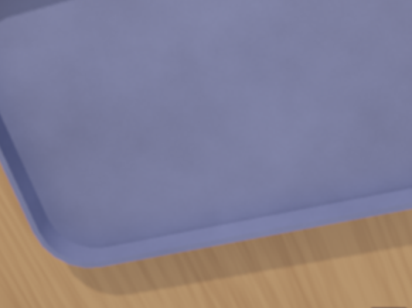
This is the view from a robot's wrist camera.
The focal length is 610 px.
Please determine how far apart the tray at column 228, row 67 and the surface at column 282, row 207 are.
About 2.8 inches.
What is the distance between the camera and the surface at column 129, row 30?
10.1 inches, roughly.
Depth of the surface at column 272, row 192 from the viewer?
That's 11.1 inches.
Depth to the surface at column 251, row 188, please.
Looks like 11.2 inches.
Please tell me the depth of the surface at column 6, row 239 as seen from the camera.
Looks like 12.6 inches.
